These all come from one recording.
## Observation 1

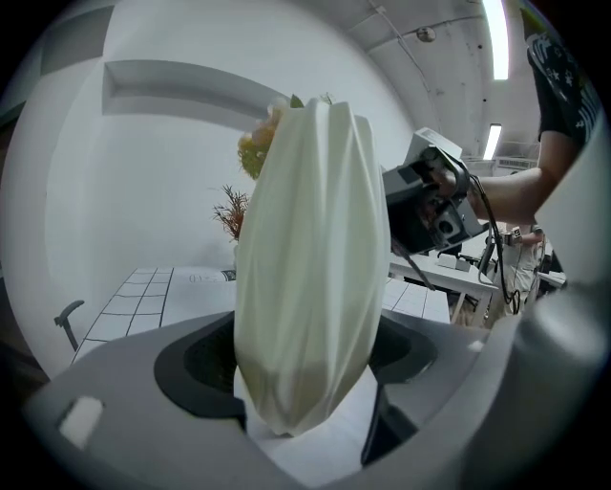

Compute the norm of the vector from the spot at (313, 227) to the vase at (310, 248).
1.0 cm

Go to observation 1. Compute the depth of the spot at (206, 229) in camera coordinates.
50.5 cm

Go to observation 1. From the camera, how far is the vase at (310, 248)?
6.5 cm

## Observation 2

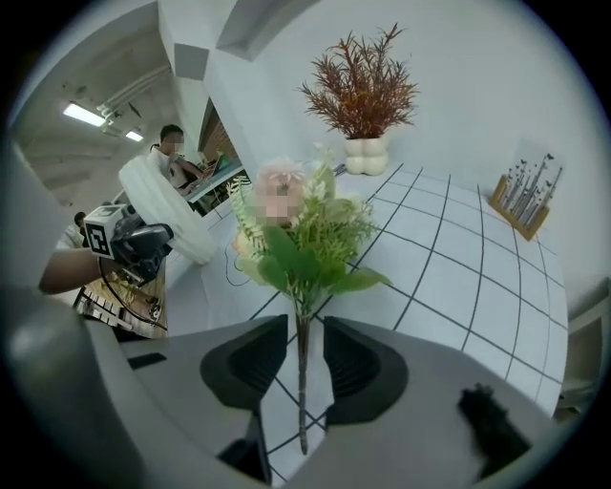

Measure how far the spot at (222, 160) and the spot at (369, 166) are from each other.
167.8 cm

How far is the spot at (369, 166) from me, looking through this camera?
27.0 cm

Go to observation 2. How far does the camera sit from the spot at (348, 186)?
27.9 cm

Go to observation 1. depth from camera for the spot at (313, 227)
6.5 cm

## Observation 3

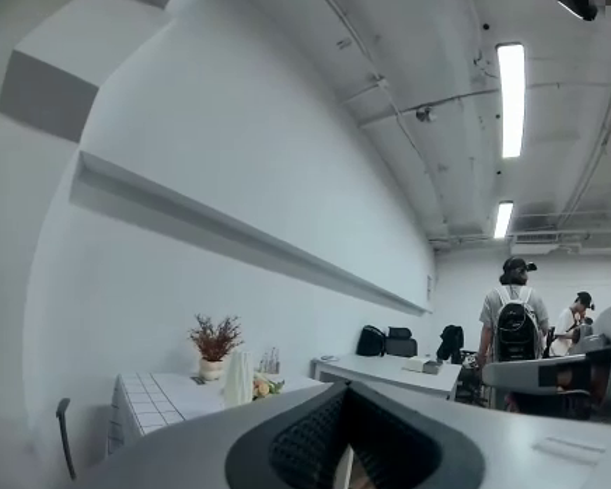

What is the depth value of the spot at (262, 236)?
118.1 cm

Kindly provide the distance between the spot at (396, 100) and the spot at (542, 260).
439.1 cm

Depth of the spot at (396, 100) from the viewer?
178.3 cm

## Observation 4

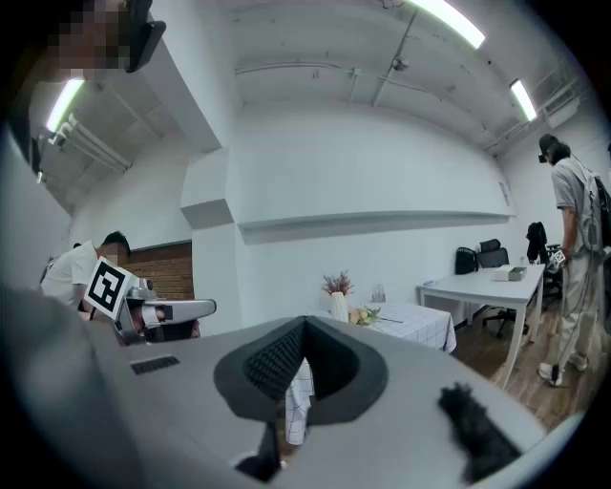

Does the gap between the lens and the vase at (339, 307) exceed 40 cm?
yes

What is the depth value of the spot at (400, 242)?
123.9 cm

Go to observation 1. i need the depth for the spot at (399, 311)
25.4 cm

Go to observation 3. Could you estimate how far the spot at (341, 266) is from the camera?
158.7 cm

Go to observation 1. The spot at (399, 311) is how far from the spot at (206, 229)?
66.4 cm

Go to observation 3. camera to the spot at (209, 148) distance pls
94.6 cm

